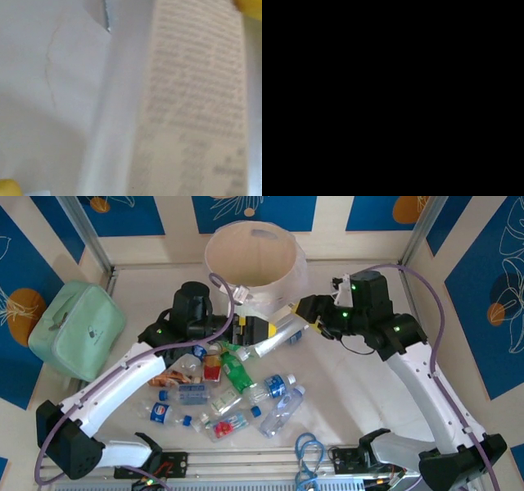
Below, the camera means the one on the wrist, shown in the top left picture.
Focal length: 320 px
Distance and direction, both horizontal and vertical, from the gripper's aim to the white label near (196, 125)?
=> 0.4 centimeters right, 2.0 centimeters up
fingertips to the white label near (196, 125), forward component along the tool axis only?
=> About 0.6 centimeters
